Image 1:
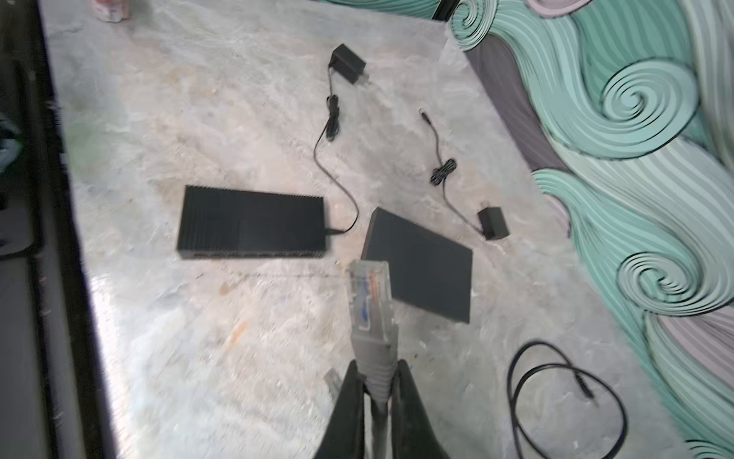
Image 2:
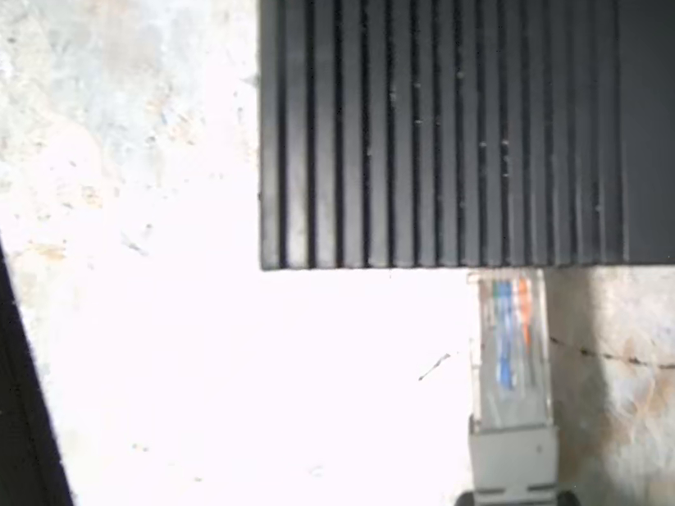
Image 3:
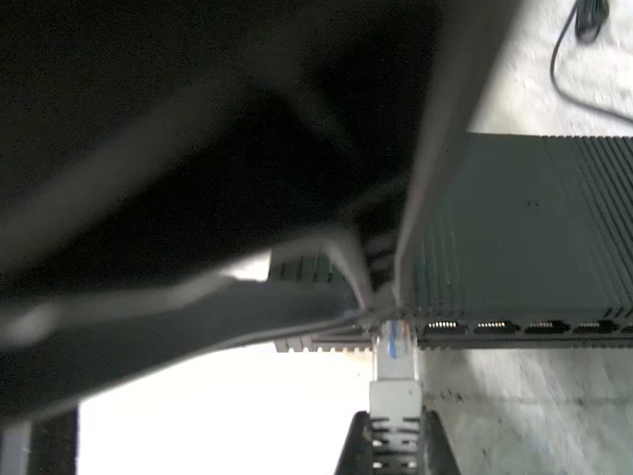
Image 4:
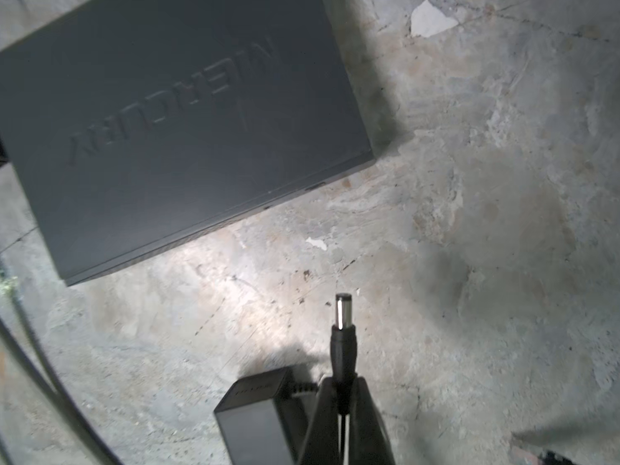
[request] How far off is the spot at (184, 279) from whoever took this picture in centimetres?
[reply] It's about 16.7 centimetres away.
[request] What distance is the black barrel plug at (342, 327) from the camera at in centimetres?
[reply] I'd say 8.9 centimetres.
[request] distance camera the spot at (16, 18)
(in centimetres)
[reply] Around 17.2 centimetres.
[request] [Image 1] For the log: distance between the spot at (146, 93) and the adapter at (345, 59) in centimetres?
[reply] 27.0 centimetres
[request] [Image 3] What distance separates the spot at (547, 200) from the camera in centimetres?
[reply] The spot at (547, 200) sits about 10.5 centimetres away.
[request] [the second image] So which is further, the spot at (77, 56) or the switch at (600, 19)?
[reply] The spot at (77, 56) is further.
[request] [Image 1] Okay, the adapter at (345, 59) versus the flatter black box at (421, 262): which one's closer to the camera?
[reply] The flatter black box is closer.
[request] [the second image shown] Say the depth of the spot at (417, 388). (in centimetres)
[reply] It's 10.4 centimetres away.
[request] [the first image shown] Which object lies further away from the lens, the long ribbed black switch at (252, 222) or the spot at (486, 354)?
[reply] The more distant is the spot at (486, 354).
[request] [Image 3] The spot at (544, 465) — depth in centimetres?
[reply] It's 11.5 centimetres away.
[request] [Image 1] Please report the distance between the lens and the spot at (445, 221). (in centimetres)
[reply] Roughly 42.0 centimetres.
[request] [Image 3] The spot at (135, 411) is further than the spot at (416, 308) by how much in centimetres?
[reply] 6.2 centimetres, approximately.
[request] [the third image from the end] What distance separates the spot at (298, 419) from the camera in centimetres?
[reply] The depth is 11.5 centimetres.
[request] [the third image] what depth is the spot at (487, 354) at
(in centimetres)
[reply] I'd estimate 13.0 centimetres.
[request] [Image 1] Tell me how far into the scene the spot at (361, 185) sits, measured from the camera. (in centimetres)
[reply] Its depth is about 37.8 centimetres.
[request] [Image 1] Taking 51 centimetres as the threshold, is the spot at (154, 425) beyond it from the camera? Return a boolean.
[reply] false
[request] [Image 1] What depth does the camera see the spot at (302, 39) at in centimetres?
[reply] Its depth is about 43.3 centimetres.
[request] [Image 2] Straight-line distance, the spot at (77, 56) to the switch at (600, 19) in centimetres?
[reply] Around 10.8 centimetres.
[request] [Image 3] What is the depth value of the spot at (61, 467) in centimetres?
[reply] Its depth is about 15.5 centimetres.
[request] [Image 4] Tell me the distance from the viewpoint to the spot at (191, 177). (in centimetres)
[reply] That's 13.2 centimetres.
